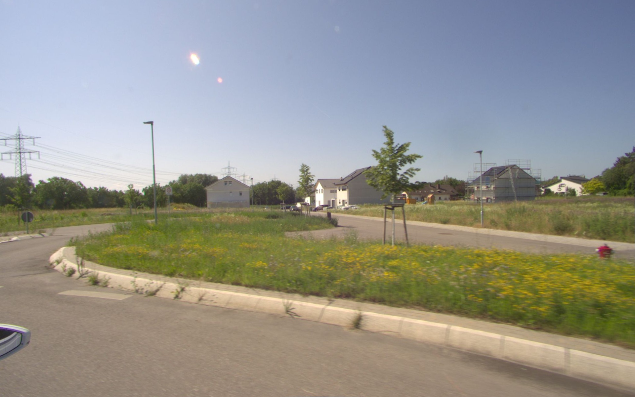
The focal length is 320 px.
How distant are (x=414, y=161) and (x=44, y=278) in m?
10.2

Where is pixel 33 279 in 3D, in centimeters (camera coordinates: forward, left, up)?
(658, 575, -146)

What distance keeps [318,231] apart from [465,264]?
16.2 metres

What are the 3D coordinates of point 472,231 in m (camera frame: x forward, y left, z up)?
(20.55, -9.79, -1.66)

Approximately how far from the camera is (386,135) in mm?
11240

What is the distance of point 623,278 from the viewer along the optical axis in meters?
4.61

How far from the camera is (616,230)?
14579 millimetres

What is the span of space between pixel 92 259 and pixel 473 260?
8672mm

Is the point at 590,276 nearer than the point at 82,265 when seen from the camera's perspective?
Yes

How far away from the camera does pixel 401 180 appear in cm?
1101

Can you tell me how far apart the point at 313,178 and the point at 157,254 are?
19067 mm

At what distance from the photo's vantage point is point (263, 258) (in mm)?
7027

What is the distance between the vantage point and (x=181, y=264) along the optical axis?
6.46m

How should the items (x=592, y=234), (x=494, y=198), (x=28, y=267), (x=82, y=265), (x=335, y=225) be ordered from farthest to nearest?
(x=494, y=198)
(x=335, y=225)
(x=592, y=234)
(x=28, y=267)
(x=82, y=265)

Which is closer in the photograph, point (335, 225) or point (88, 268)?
point (88, 268)

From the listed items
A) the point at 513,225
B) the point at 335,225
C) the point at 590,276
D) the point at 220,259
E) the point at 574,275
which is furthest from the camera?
the point at 335,225

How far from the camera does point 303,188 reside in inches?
1021

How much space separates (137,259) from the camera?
22.5 feet

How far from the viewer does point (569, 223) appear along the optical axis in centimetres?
1726

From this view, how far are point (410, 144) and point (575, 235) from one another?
1152 centimetres

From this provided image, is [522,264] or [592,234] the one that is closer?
[522,264]

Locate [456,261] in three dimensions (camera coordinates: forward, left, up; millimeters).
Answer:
(6353, -2716, -1070)

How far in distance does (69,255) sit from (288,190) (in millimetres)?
30196
